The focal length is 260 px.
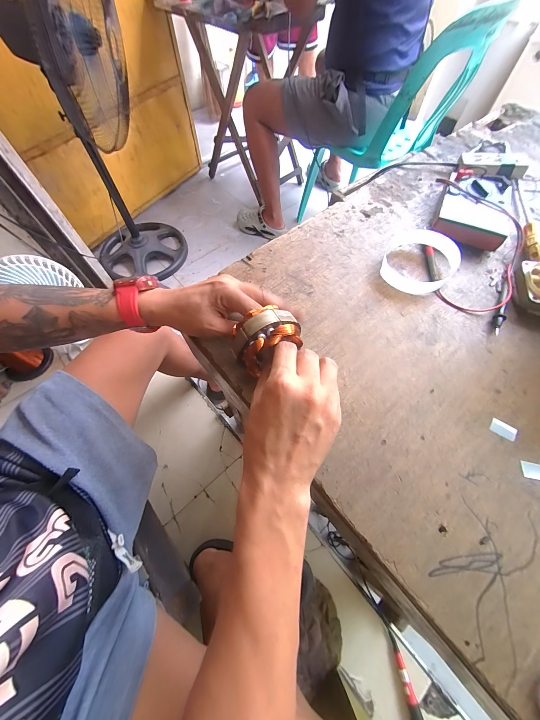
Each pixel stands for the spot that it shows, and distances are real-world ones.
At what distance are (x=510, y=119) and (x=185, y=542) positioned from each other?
1290mm

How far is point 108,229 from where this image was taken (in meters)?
1.358

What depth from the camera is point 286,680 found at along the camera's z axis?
168 mm

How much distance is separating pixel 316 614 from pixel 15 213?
4.118 feet

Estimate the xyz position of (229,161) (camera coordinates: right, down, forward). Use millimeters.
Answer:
(-263, -1287, 1680)

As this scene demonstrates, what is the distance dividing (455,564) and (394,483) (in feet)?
0.250

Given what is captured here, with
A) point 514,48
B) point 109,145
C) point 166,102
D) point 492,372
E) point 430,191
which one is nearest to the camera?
point 492,372

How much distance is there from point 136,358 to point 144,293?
208mm

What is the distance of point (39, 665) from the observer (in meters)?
0.199

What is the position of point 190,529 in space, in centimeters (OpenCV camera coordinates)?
(-20.3, 43.1, 65.8)

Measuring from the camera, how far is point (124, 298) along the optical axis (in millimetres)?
296

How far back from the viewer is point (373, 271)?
390mm

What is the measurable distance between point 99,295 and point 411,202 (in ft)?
1.701

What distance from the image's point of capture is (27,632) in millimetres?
188

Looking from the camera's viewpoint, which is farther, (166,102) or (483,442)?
(166,102)

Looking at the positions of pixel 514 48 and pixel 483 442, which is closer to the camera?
pixel 483 442

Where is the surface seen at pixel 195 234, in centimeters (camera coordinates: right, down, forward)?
(-42.0, -71.0, 146.1)

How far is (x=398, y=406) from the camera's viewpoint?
0.297 metres

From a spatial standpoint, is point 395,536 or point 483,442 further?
point 483,442

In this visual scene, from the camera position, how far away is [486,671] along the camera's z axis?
0.200 meters

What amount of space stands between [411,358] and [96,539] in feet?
1.450

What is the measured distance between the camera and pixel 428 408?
0.297m

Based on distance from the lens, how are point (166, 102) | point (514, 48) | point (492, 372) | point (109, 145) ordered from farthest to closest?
1. point (514, 48)
2. point (166, 102)
3. point (109, 145)
4. point (492, 372)
